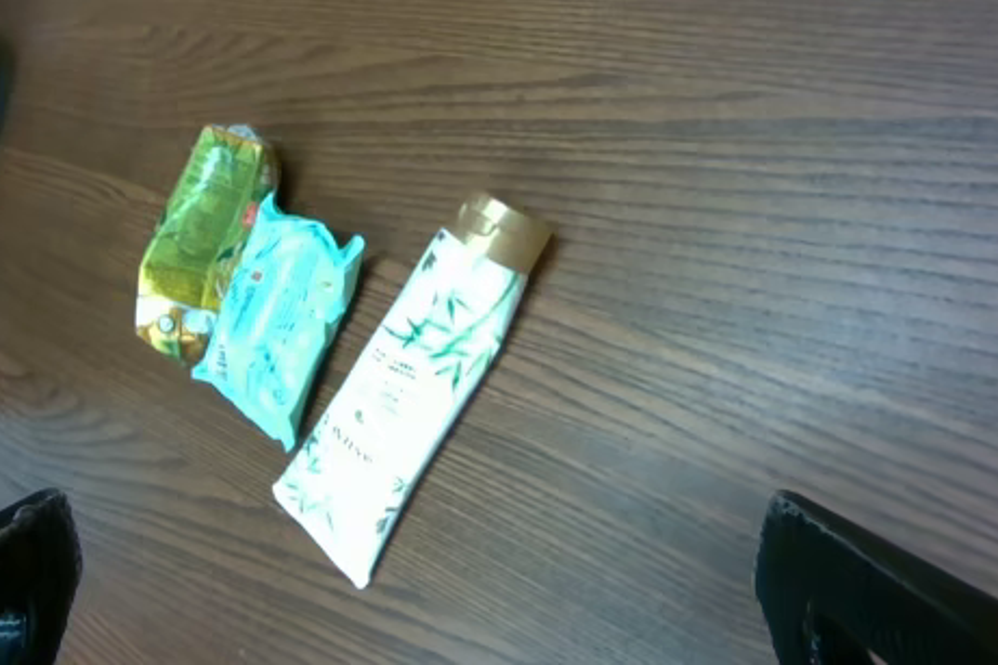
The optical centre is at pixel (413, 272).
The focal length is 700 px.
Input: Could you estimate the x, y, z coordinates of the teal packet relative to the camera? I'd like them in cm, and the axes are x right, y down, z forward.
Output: (-6.9, 0.8, 40.4)
